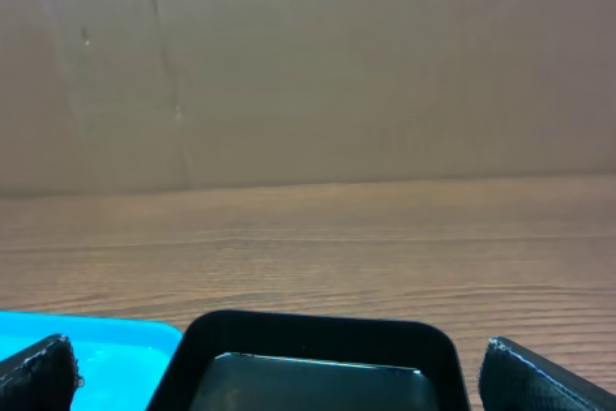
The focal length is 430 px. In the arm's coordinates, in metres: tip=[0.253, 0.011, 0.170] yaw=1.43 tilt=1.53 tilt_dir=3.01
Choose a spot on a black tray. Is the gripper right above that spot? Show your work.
Black tray: at (273, 388)
Spot straight below the gripper: below the image
Gap right in the image ≈ -0.015 m
Gap up in the image ≈ 0.140 m
Image right, in the arm's axes = (cos(yaw), sin(yaw)) = (cos(1.43), sin(1.43)) = (0.140, 0.990)
Image up, in the arm's axes = (-sin(yaw), cos(yaw)) = (-0.990, 0.140)
Move = gap right · image right + gap up · image up = -0.015 · (0.140, 0.990) + 0.140 · (-0.990, 0.140) = (-0.141, 0.005) m
Target = tip + move = (0.253, 0.011) + (-0.141, 0.005) = (0.112, 0.016) m
Distance to move = √((-0.141)² + 0.005²) = 0.141 m
Lined up (within 0.02 m)? 0.141 ≥ 0.02, so no
